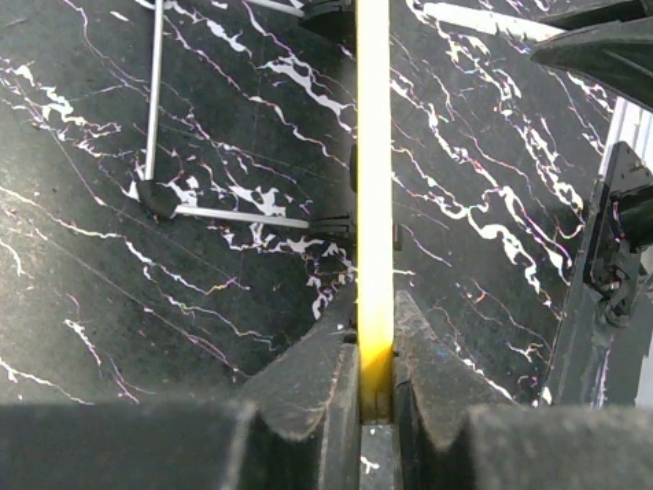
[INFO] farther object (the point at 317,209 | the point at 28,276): point at 317,209
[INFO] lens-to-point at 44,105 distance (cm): 32.1
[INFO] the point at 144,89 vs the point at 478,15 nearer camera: point at 478,15
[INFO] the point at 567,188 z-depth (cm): 56.3
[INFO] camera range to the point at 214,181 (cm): 36.2
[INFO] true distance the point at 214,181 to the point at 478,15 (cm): 17.8
